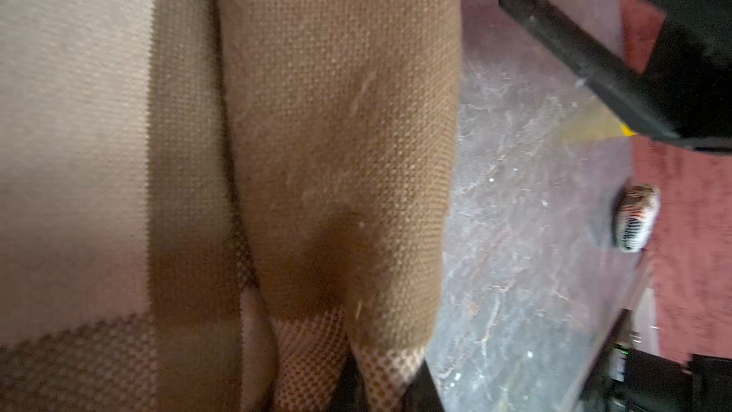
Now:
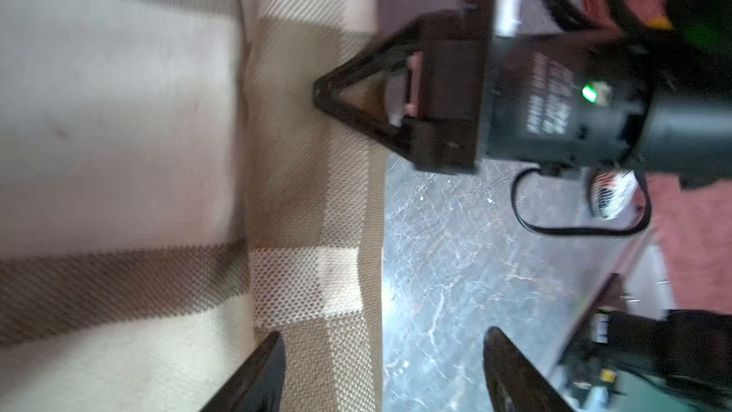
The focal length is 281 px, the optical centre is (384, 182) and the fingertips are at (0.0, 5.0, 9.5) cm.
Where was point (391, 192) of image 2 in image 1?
[466, 162]
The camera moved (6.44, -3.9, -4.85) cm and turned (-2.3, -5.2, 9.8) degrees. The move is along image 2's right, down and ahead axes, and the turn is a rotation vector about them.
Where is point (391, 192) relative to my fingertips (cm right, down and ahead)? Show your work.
In image 1: (466, 162)
Lens distortion: small
With the camera's turn undone = (466, 162) rotated by (2.3, 5.2, -9.8) degrees = (489, 133)
Parallax in x = 489 - 391 = 98 px
Pixels from centre = 489 - 384 = 105 px
Depth = (focal length · move right - pixels from centre · move ahead) / parallax = (281 · 6.44 - 105 · (-4.85)) / 98 = (1809.64 - (-509.25)) / 98 = 2318.89 / 98 = 23.7 cm
Right of the camera = (x - centre x) · depth / focal length = (391 - 384) · 23.7 / 281 = 0.6 cm
Down from the camera = (y - centre y) · depth / focal length = (192 - 182) · 23.7 / 281 = 0.8 cm
Offset = (right, down, depth) - fingertips = (0.6, 0.8, 23.7) - (0.0, 5.0, 9.5) = (0.6, -4.2, 14.2) cm
Is that point where the fingertips would close? no
